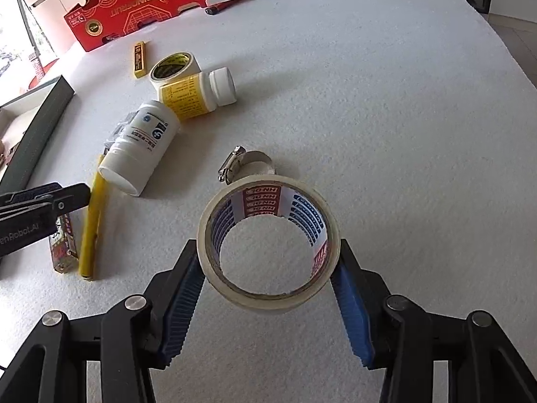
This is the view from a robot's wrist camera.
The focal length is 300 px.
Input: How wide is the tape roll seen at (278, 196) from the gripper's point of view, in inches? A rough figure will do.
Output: roughly 2 in
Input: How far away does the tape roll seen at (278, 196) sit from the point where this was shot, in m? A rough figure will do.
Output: That's 0.12 m.
